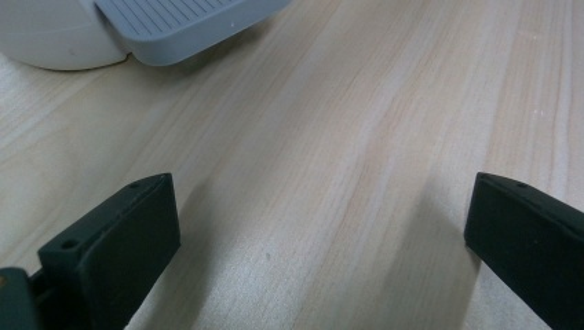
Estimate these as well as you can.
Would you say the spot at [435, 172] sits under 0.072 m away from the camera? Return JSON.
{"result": false}
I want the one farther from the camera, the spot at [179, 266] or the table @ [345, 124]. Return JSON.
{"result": "table @ [345, 124]"}
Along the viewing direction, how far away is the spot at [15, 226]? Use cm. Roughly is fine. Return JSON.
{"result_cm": 10}
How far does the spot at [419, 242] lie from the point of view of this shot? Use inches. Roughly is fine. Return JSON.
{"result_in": 4}
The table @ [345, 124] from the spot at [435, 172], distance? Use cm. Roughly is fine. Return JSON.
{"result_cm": 4}
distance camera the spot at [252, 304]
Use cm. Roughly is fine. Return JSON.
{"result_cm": 9}
